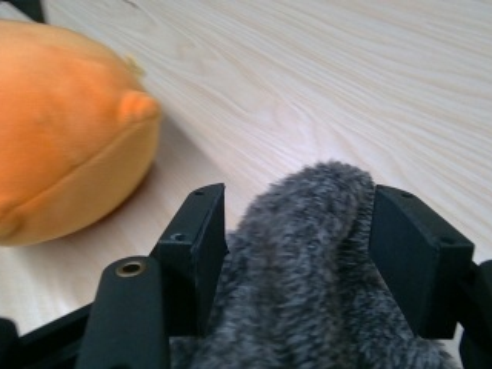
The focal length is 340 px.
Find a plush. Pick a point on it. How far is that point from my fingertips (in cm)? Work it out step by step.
Where the fingertips would meet: pixel (292, 203), depth ≈ 11.2 cm
Plush: pixel (51, 113), depth ≈ 15.8 cm
Forward = object depth − fingertip depth = 15.8 − 11.2 = 4.6 cm
Right of the fingertips ≈ -11.1 cm
Down from the fingertips ≈ -4.1 cm
Straight-line distance = √(forward² + right² + down²) = √(4.6² + (-11.1)² + (-4.1)²) = 12.7 cm
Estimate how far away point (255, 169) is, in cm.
22.5
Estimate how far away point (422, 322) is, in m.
0.072
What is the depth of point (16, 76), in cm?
15.7
